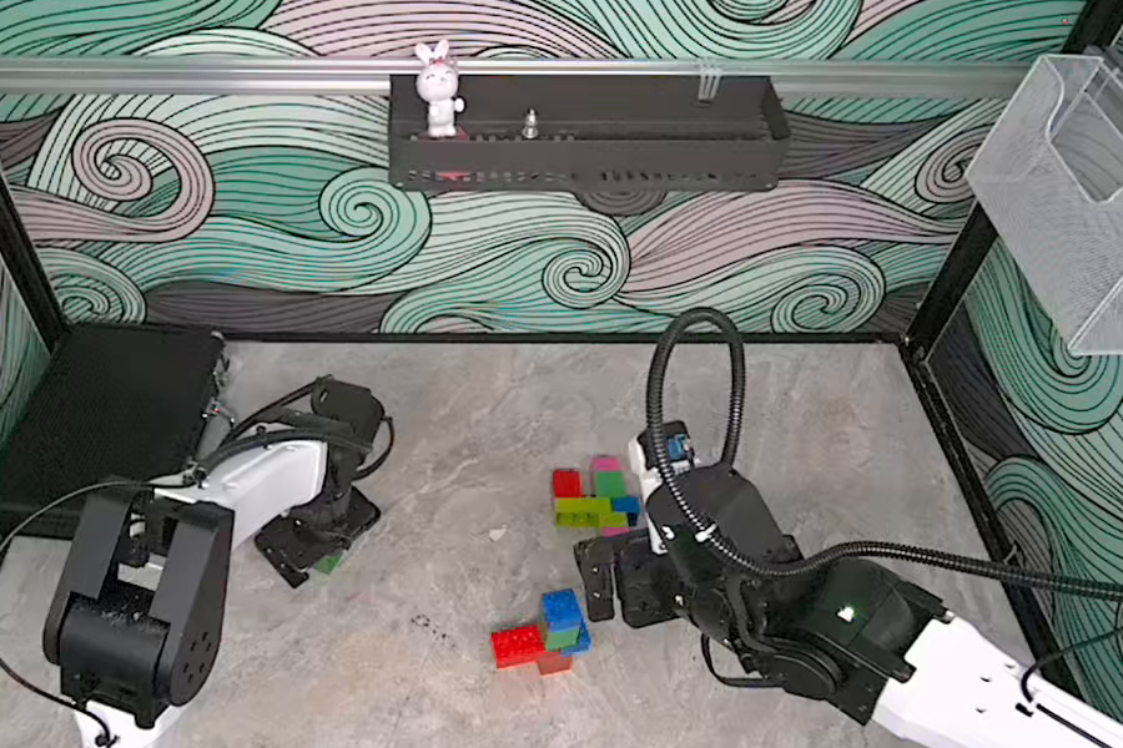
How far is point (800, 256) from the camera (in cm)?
117.7
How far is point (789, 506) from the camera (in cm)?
106.0
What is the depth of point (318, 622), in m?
0.967
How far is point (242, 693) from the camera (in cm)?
91.8
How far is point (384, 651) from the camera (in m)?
0.950
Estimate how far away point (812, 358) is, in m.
1.222
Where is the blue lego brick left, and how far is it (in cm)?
(560, 606), 85.0 cm
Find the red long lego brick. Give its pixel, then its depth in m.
(518, 645), 0.886 m
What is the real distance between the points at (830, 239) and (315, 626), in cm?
80.9
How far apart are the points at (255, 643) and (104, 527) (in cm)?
42.1
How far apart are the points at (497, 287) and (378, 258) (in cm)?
16.4
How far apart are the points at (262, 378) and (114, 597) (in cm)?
65.3
